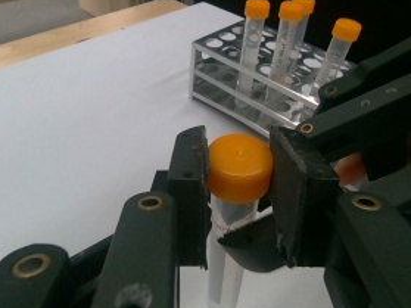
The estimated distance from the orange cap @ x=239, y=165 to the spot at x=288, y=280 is 175 mm.
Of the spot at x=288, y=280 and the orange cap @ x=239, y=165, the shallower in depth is the orange cap @ x=239, y=165.
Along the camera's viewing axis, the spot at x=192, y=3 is 1497 mm out.
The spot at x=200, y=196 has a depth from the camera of 78 mm.
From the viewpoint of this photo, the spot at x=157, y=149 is 319 mm away.
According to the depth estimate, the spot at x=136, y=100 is 371 mm from the camera.
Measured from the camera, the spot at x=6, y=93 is 359 mm away.
